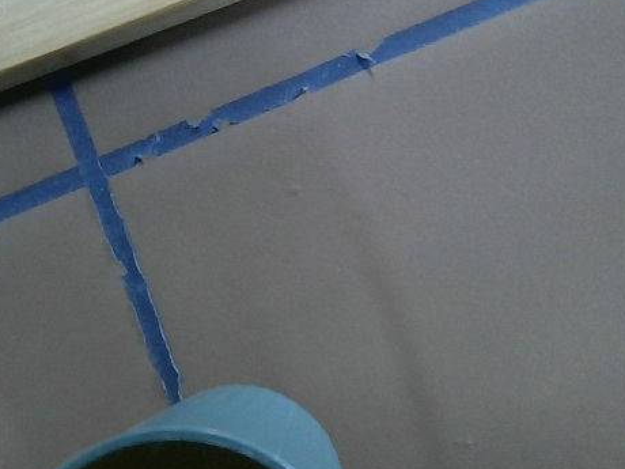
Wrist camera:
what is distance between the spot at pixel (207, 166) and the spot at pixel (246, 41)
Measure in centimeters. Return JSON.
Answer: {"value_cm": 5.7}
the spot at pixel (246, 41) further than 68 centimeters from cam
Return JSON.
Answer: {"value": false}
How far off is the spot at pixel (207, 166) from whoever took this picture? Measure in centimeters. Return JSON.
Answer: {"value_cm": 27.2}
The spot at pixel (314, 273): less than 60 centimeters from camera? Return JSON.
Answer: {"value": true}
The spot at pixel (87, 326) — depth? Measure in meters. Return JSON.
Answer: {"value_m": 0.271}
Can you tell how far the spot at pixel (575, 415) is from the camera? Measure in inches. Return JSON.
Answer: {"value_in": 10.2}
